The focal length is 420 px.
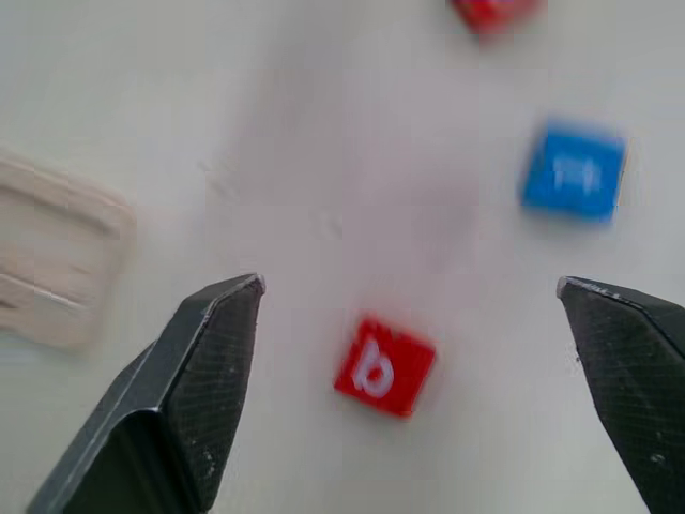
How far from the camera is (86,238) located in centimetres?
16.1

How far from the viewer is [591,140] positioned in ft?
0.505

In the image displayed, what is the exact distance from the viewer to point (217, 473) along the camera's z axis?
71mm

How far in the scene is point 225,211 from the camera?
0.166m

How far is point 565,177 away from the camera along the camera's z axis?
155mm

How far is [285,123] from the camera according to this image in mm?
166

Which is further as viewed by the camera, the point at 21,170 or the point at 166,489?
the point at 21,170

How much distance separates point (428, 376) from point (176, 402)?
0.116m

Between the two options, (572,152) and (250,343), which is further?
(572,152)

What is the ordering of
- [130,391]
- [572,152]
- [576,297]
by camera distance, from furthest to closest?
[572,152], [576,297], [130,391]

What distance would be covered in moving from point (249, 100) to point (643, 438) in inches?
6.20

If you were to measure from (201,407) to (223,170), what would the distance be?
0.117m

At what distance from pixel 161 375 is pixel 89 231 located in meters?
0.124

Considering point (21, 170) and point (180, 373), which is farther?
point (21, 170)

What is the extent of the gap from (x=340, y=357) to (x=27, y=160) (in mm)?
144

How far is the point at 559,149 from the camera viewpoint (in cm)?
15.5

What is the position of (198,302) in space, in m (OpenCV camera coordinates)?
(-0.026, 0.009, 0.077)

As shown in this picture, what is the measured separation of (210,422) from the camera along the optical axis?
7.0 centimetres

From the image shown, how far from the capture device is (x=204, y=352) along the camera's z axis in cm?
6.9

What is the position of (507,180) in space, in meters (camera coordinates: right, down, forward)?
(0.066, -0.029, 0.163)

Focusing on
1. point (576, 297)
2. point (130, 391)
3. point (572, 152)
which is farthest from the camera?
point (572, 152)

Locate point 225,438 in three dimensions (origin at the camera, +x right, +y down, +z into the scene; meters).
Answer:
(-0.020, 0.033, 0.075)
